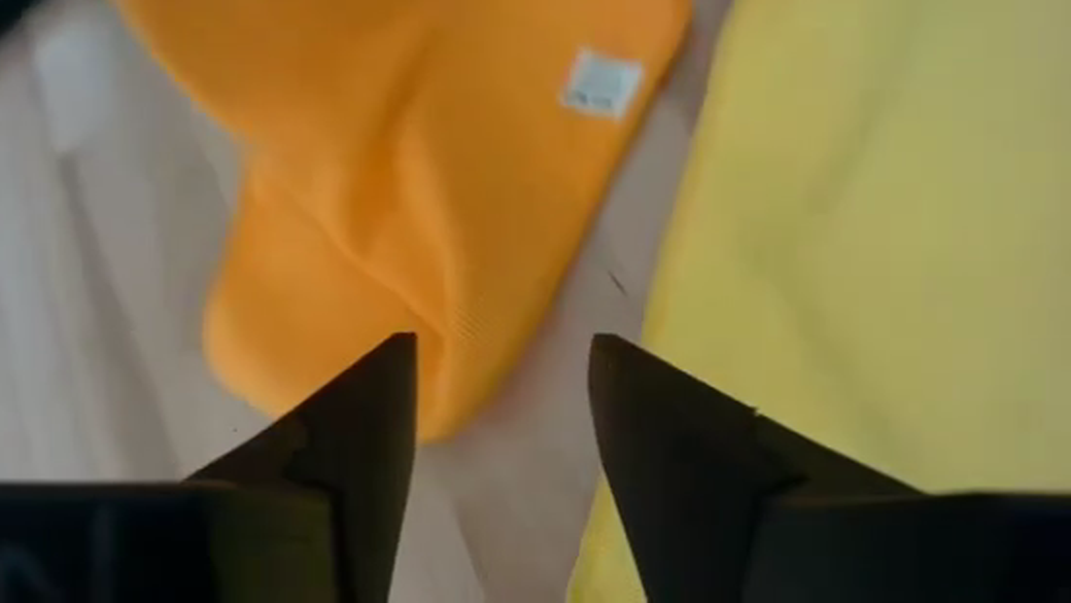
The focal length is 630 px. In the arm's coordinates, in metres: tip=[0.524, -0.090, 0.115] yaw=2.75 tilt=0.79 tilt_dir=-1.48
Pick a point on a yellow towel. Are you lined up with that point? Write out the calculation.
Yellow towel: at (885, 236)
Where the gripper would land if lowered straight down: (631, 414)
Gap right in the image ≈ 0.075 m
Gap up in the image ≈ 0.045 m
Image right, in the arm's axes = (cos(yaw), sin(yaw)) = (cos(2.75), sin(2.75)) = (-0.924, 0.382)
Image up, in the arm's axes = (-sin(yaw), cos(yaw)) = (-0.382, -0.924)
Move = gap right × image right + gap up × image up = 0.075 × (-0.924, 0.382) + 0.045 × (-0.382, -0.924) = (-0.086, -0.013) m
New position = tip + move = (0.524, -0.090) + (-0.086, -0.013) = (0.438, -0.103) m
Length of the move = √((-0.086)² + (-0.013)²) = 0.087 m
Lined up (within 0.02 m)? 0.087 ≥ 0.02, so no
